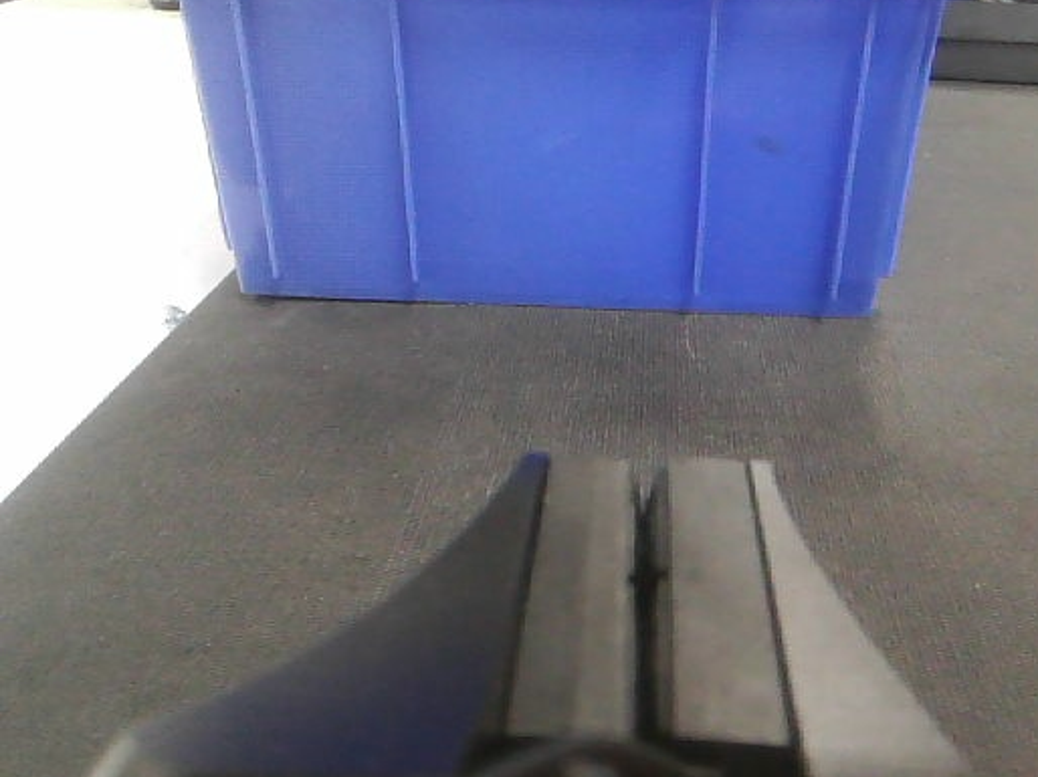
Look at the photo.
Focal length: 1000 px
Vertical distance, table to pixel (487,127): 94 mm
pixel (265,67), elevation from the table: 118 mm
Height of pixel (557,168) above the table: 76 mm
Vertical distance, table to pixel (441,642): 148 mm
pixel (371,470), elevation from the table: 0 mm
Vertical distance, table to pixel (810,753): 147 mm
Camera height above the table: 204 mm
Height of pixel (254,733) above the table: 152 mm
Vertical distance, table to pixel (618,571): 146 mm
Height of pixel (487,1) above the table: 149 mm
